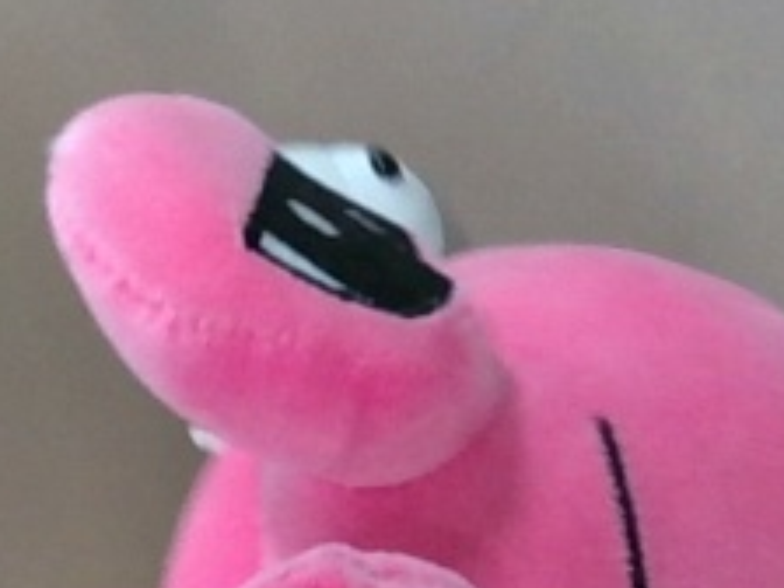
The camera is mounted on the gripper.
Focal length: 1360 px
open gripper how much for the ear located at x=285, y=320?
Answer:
2.7 centimetres
